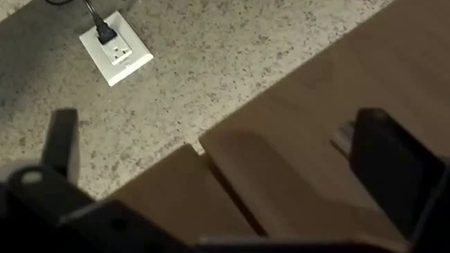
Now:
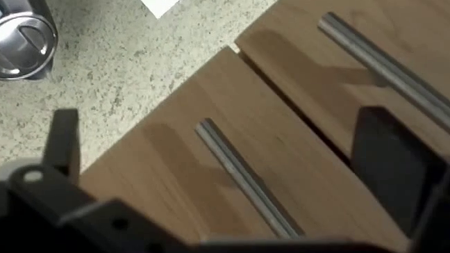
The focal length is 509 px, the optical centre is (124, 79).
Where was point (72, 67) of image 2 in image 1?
[4, 129]
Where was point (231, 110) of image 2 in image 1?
hidden
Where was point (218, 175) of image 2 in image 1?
out of view
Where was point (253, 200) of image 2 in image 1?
out of view
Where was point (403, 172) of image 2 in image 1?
on the gripper
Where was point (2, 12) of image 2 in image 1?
out of view
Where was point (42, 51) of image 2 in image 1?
out of view
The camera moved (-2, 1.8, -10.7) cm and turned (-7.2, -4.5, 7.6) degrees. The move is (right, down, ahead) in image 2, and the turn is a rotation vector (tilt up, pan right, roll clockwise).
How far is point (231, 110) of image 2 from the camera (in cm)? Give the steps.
Match in image 1: hidden, so can't triangulate
Depth ≈ 32.1 cm
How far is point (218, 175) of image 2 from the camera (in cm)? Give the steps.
Match in image 1: out of view, so can't triangulate
Depth ≈ 30.8 cm
